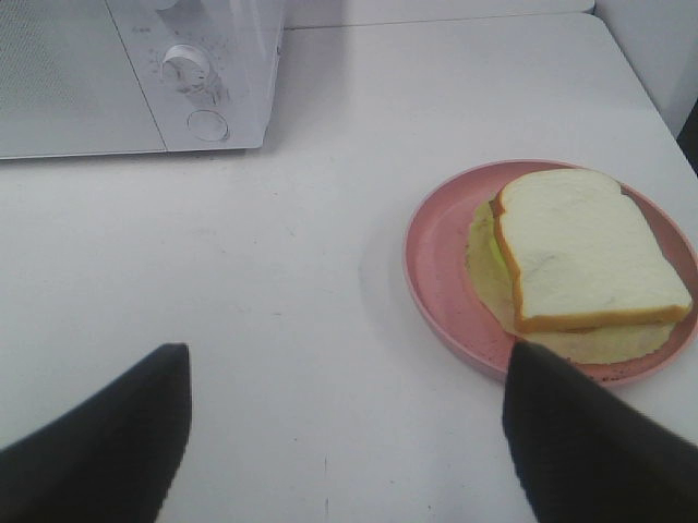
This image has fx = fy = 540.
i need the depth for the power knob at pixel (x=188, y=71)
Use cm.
43.7 cm
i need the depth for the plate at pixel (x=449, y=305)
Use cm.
40.8 cm
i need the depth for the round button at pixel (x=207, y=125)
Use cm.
49.9 cm
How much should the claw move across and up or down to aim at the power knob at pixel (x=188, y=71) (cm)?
left 12.1 cm / up 4.3 cm
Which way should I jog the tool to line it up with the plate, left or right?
right
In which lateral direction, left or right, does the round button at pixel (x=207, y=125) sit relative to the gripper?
left
